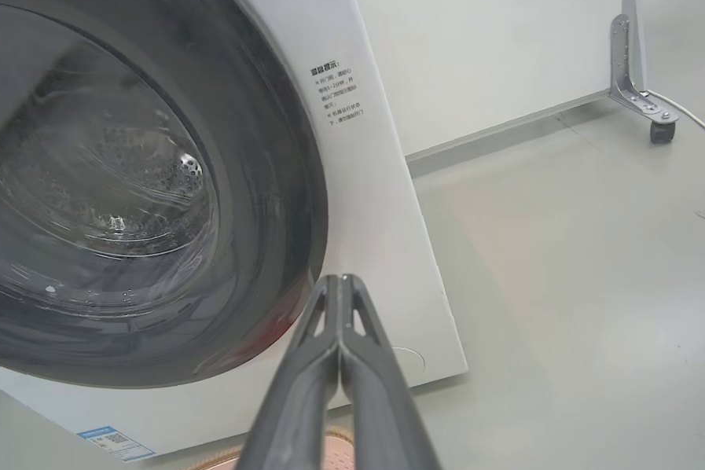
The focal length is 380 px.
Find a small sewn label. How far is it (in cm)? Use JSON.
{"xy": [338, 96], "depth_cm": 30.9}
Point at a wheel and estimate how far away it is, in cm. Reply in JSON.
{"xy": [662, 131], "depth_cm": 76.8}
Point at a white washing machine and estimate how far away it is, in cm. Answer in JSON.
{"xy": [128, 161], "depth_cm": 37.1}
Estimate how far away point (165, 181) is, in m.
0.387
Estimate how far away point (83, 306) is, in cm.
42.4
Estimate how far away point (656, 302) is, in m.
0.546
